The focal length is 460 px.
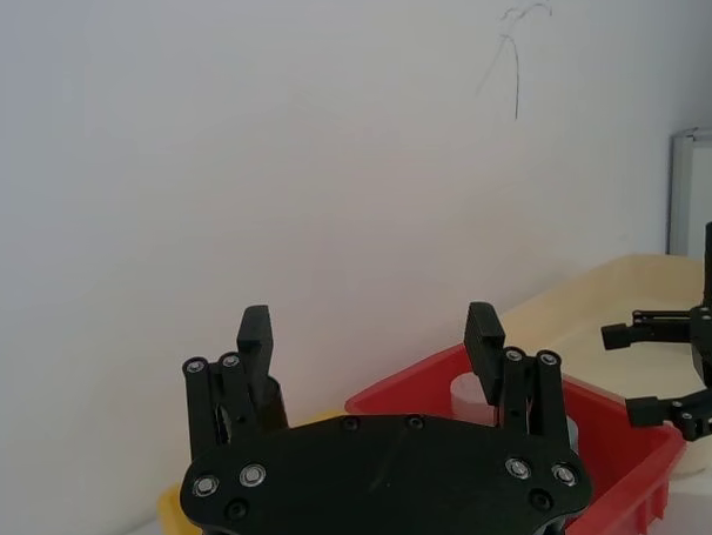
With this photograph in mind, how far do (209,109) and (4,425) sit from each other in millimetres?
294

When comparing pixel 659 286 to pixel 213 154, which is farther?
pixel 659 286

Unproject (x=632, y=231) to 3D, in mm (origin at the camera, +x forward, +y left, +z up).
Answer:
(783, -477, 63)

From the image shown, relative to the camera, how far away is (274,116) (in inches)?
16.72

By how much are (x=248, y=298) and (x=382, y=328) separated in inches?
6.44

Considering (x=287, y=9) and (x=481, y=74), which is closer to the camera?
(x=287, y=9)

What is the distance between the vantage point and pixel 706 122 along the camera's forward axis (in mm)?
857

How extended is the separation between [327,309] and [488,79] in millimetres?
338

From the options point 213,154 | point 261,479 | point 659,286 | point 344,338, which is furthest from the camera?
point 659,286

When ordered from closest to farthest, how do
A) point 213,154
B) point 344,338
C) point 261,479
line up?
1. point 261,479
2. point 213,154
3. point 344,338

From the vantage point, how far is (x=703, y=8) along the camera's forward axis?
776 millimetres

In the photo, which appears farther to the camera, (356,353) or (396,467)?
(356,353)

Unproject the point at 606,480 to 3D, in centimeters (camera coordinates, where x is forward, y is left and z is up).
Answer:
(39.0, -21.5, -18.2)

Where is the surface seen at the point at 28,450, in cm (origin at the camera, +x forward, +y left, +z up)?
(36.9, 25.9, -14.5)

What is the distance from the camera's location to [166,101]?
376 mm

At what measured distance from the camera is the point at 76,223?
1.169 feet

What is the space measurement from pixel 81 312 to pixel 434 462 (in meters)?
0.349

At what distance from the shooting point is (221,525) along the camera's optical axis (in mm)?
98

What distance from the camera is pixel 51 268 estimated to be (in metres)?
0.350

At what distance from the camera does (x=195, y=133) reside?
0.391m

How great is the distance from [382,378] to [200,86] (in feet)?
1.168

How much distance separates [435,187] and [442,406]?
0.249 meters

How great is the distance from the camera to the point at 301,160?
445mm
